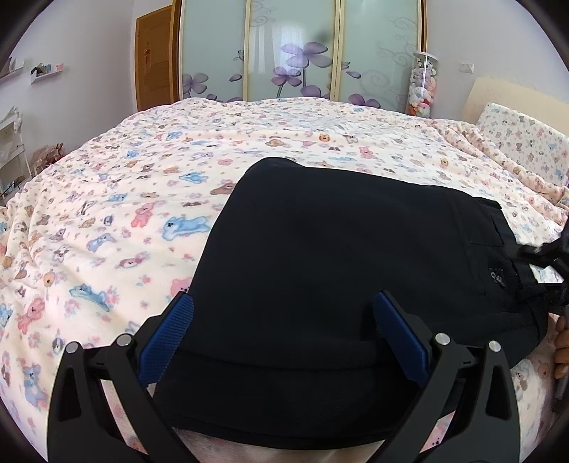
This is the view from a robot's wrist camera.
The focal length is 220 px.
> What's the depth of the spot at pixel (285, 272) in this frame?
14.0 centimeters
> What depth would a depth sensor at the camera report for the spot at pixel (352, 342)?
10.7 centimeters
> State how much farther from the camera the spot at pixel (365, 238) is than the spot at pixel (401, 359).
8.5 centimeters
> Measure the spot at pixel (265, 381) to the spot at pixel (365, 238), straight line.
12.4 centimeters
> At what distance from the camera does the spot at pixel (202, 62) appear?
157.2 centimeters
